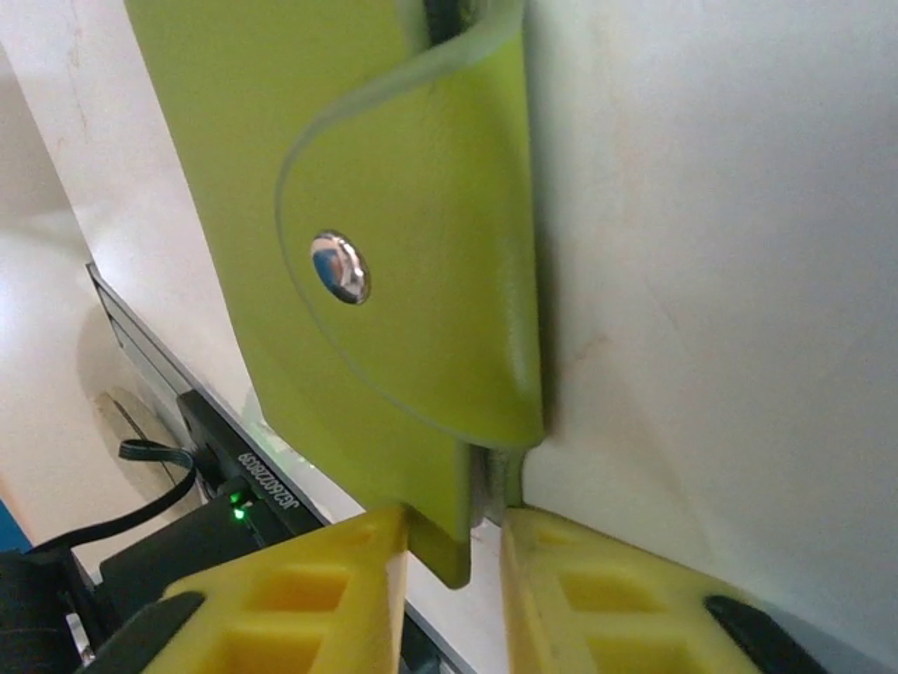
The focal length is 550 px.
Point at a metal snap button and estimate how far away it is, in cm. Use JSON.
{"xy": [340, 268], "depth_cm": 7.4}
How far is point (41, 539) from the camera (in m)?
0.460
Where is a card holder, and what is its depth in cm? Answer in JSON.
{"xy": [394, 281], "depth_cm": 6.8}
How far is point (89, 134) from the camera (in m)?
0.241
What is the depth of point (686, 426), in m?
0.060
